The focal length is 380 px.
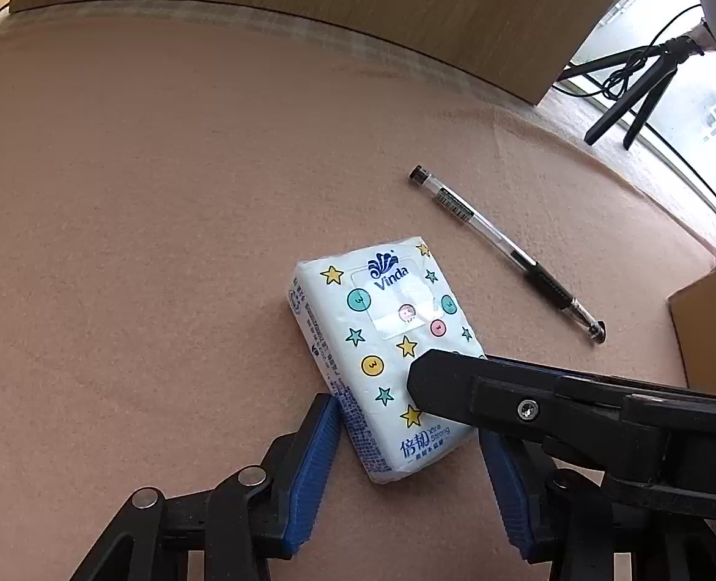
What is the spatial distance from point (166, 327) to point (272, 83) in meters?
0.150

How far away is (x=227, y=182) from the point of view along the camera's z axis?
0.152 meters

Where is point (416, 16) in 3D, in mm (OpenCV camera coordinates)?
(39, -225, 246)

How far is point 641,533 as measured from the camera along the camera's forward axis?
4.9cm

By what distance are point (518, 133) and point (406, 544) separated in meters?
0.283

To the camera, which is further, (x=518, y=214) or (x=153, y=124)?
(x=518, y=214)

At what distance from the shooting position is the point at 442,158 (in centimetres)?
20.8

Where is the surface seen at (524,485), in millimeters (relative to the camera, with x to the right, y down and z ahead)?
(36, 43, 69)

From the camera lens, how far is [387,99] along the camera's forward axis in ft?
0.713

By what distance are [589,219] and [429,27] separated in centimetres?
20.5

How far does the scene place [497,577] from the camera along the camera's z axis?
0.112 metres

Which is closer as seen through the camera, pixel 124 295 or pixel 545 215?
pixel 124 295

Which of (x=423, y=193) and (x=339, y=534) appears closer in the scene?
(x=339, y=534)

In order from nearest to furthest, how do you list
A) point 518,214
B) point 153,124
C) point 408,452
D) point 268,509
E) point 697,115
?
point 268,509 → point 408,452 → point 153,124 → point 518,214 → point 697,115

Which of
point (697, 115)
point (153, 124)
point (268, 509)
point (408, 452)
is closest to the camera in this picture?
point (268, 509)

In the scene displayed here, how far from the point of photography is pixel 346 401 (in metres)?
0.111

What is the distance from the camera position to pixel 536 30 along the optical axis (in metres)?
0.246

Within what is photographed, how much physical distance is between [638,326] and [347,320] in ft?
0.752

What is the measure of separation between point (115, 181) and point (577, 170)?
1.101ft

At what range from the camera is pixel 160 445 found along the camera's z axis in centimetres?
10.1

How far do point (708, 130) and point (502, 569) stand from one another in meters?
0.799

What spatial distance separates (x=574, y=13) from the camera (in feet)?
0.740

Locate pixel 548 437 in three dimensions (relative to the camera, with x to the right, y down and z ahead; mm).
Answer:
(41, 32, 69)
